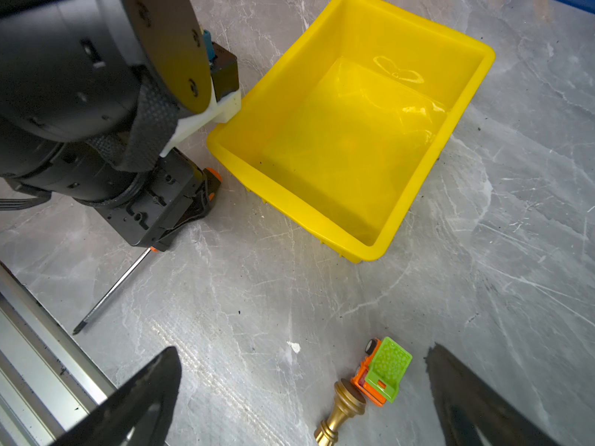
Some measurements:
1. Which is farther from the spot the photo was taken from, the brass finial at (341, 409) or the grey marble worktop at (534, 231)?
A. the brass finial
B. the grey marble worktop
B
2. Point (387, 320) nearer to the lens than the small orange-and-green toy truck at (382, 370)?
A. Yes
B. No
B
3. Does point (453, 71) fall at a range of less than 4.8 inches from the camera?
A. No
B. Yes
A
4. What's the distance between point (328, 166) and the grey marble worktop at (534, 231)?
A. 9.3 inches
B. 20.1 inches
A
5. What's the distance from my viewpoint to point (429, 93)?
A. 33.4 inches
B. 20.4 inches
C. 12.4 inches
C
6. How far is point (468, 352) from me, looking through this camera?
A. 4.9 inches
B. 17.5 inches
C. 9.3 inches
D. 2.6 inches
C
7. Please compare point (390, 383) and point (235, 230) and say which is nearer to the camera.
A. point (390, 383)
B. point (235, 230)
A
